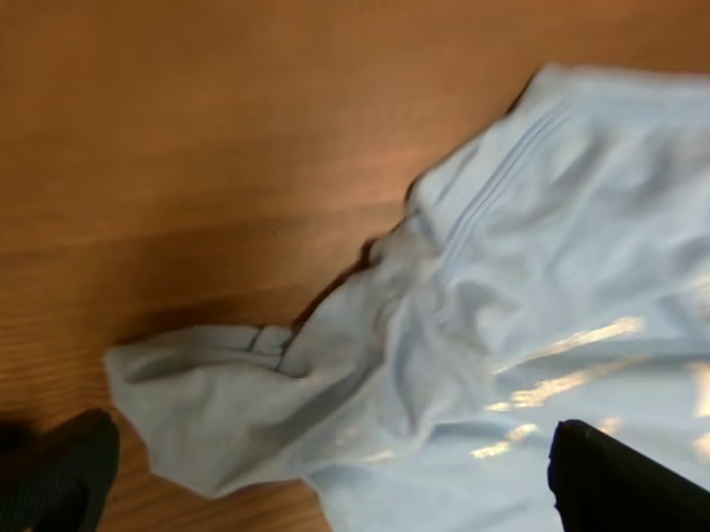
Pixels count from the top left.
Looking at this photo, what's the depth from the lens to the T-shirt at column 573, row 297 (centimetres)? Looks like 26.8cm.
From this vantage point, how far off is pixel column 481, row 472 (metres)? About 0.267m.
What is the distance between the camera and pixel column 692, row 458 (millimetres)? Maybe 280mm.
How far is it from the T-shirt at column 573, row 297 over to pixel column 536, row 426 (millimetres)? Around 74mm.
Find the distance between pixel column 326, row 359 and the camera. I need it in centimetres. Close to 25.4cm.
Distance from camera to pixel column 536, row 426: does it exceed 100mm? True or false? True
